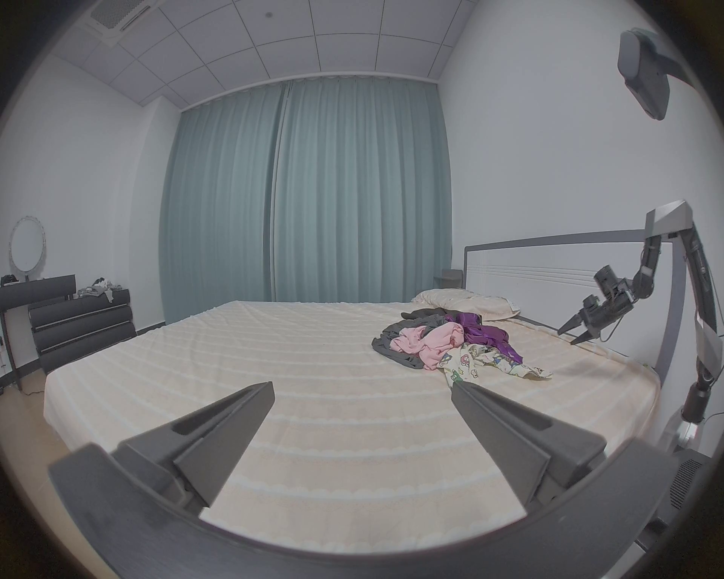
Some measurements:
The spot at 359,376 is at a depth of 0.51 m.
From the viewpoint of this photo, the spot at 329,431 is 0.31 m away.
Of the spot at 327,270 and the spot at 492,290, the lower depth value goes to the spot at 492,290.
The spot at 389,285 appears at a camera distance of 1.83 m.
